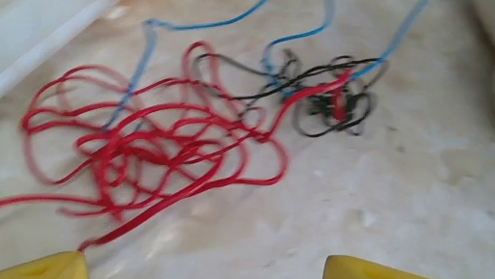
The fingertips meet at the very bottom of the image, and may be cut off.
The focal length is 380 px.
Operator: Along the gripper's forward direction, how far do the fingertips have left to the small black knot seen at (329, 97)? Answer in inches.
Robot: 6.9
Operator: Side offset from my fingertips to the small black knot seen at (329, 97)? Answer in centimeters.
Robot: 8.5 to the right
